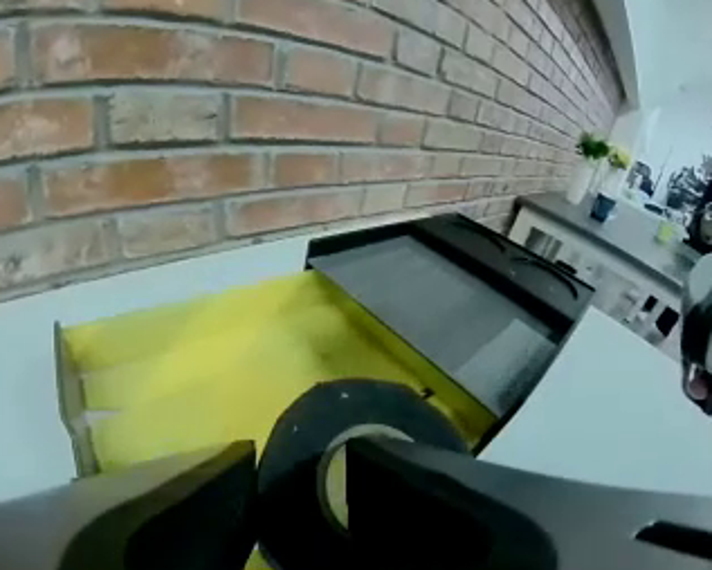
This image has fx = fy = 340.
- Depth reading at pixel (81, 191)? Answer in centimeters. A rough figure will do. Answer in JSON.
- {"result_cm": 23}
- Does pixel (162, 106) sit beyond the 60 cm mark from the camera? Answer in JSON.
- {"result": false}
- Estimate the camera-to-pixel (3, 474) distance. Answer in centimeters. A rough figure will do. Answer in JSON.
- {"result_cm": 12}
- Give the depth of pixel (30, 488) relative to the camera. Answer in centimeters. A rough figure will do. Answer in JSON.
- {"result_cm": 12}
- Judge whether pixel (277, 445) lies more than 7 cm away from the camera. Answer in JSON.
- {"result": true}
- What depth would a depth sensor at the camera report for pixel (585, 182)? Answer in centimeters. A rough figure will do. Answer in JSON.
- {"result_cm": 123}
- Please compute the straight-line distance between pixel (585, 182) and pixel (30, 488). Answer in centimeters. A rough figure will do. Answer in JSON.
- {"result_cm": 164}
